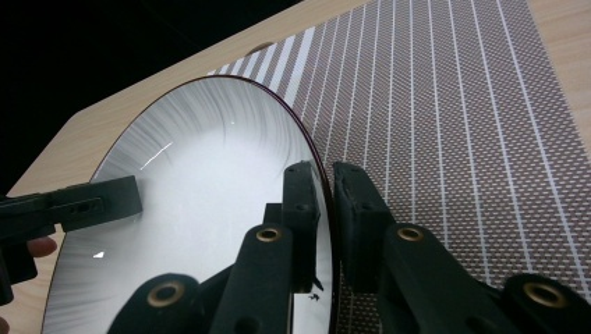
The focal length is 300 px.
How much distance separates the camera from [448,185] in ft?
0.451

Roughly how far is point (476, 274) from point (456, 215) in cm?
2.5

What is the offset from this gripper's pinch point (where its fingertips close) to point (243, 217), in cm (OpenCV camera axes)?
(-3.6, 2.1, 4.8)

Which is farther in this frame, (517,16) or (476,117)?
(517,16)

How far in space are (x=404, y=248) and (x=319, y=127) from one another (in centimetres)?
14.8

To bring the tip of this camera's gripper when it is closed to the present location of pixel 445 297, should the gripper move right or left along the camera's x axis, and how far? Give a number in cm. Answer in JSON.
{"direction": "right", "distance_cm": 1.7}

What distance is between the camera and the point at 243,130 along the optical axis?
0.169 m

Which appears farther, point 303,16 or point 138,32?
point 138,32

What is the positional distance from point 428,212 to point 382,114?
0.231 ft

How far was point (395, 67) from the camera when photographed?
20.1 centimetres

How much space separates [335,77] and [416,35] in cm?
6.2

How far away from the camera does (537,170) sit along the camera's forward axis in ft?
0.400

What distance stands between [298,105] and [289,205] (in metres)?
0.167

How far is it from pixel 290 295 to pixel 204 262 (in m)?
0.121

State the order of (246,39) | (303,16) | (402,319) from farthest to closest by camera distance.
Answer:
1. (246,39)
2. (303,16)
3. (402,319)

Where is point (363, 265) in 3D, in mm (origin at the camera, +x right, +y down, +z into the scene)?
(17, 25, 77)

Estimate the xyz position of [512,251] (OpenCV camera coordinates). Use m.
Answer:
(0.080, 0.031, 0.111)

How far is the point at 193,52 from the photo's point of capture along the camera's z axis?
1.567 meters

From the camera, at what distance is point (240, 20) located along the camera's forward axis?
1.638 metres

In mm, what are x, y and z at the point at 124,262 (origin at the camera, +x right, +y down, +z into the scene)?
(-104, 59, 184)

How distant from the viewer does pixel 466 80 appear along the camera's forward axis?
0.543 feet

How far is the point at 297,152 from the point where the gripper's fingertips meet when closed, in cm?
2.5

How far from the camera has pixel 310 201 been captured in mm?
79

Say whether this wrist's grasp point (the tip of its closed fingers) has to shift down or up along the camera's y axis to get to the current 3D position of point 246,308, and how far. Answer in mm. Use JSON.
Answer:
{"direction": "down", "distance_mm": 16}

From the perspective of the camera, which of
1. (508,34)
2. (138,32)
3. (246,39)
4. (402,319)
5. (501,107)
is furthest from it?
(138,32)

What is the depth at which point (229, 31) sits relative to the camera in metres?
1.622
